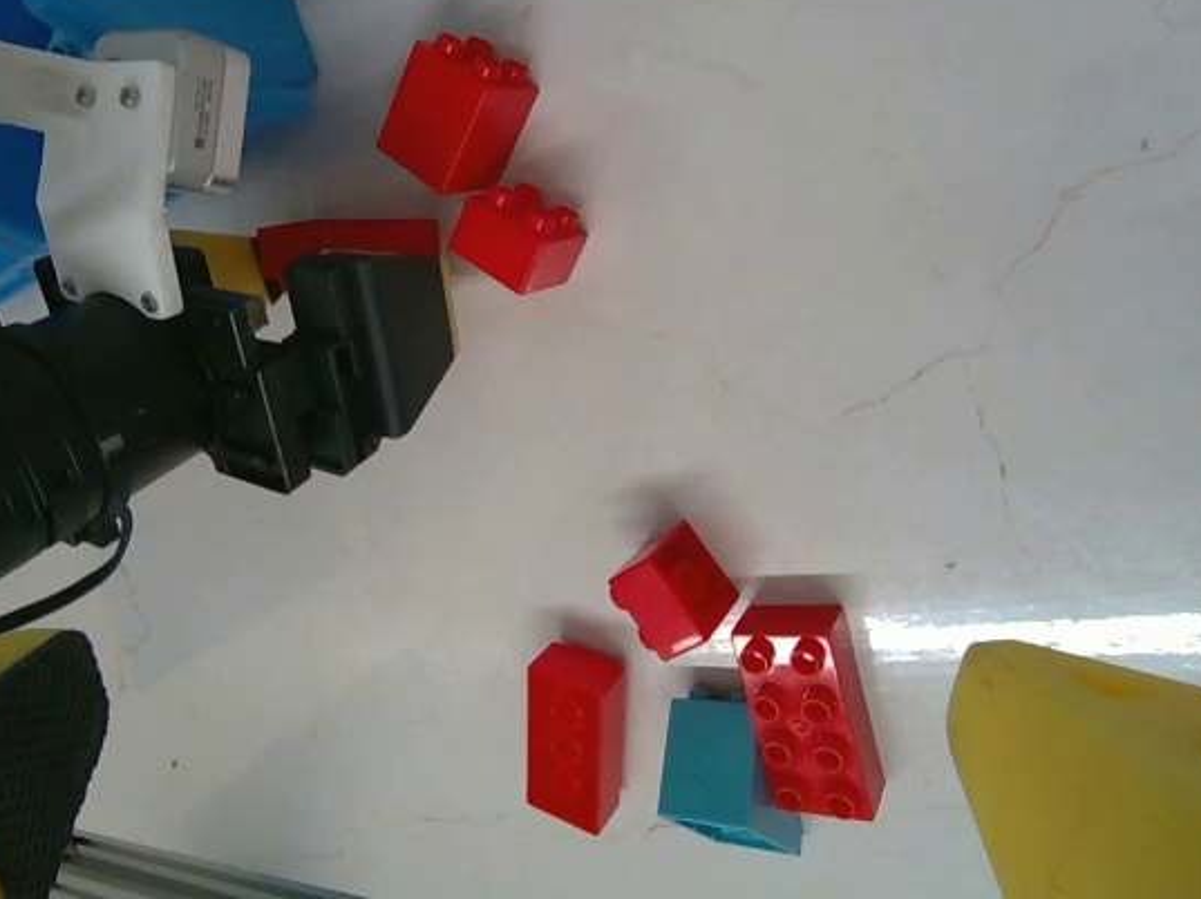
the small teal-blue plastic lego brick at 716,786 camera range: 28.2 cm
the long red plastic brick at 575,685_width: 3.6 cm
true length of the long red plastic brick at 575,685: 7.0 cm
